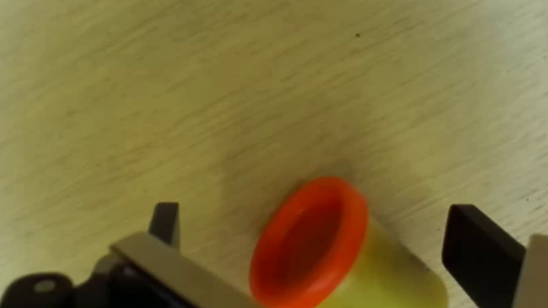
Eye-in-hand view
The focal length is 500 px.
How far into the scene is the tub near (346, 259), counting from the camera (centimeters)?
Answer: Looks like 16.0 cm.
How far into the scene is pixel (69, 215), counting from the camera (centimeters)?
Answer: Looks like 19.1 cm.
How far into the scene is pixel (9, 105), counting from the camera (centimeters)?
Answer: Looks like 17.9 cm.
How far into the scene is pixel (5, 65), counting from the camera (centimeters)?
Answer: Looks like 17.5 cm.
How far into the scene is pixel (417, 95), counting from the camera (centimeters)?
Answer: Looks like 19.5 cm.
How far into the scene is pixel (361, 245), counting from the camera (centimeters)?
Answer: Looks like 16.2 cm.
